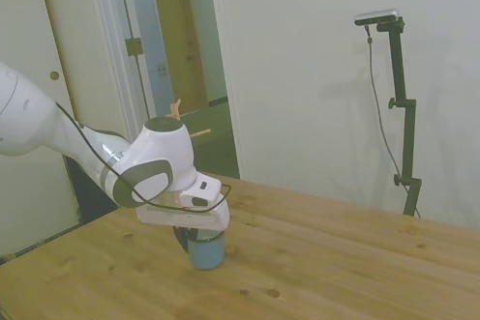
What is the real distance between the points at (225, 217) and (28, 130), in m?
0.410
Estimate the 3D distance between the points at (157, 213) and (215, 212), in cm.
13.6
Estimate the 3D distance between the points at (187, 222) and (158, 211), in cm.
6.6
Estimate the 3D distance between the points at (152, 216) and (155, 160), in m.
0.202
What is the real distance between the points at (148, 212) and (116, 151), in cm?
19.0
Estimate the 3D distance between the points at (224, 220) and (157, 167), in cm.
19.8
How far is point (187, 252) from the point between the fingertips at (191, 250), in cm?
1.4
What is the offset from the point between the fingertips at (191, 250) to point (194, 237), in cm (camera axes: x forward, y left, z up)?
-4.4, -1.4, 4.4
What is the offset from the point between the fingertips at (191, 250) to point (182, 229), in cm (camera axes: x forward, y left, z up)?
-5.1, 1.0, 6.3
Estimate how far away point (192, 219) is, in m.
0.794
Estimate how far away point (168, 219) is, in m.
0.807
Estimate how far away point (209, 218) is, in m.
0.783
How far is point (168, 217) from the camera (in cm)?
80.3
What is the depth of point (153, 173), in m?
0.651
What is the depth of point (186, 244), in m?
0.850
